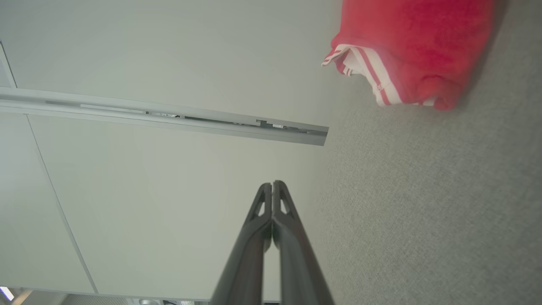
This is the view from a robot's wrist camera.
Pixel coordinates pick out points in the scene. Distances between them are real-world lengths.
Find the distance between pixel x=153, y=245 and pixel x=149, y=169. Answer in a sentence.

The distance separating pixel x=153, y=245 and pixel x=149, y=169 is roughly 367 mm.

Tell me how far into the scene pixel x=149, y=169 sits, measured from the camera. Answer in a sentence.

The camera sees pixel x=149, y=169 at a depth of 745 mm.

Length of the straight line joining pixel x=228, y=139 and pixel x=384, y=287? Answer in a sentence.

As the crow flies, pixel x=228, y=139 to pixel x=384, y=287 is 615 mm.

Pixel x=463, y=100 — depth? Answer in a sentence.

The camera is separated from pixel x=463, y=100 by 140 mm.

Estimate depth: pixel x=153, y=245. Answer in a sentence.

The camera sees pixel x=153, y=245 at a depth of 891 mm.

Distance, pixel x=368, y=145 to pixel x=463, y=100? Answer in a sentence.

From pixel x=368, y=145 to pixel x=463, y=100 it is 106 mm.

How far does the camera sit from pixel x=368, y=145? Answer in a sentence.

The camera's distance to pixel x=368, y=145 comes out to 242 mm.

